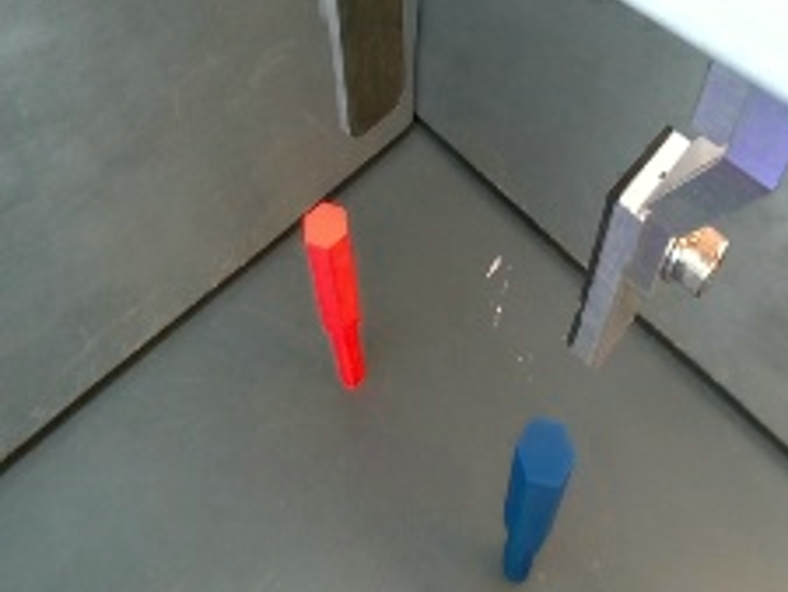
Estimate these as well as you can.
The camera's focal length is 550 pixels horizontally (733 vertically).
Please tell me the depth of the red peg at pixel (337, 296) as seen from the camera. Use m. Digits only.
0.274
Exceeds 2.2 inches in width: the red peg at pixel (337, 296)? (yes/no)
No.
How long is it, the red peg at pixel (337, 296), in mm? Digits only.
100
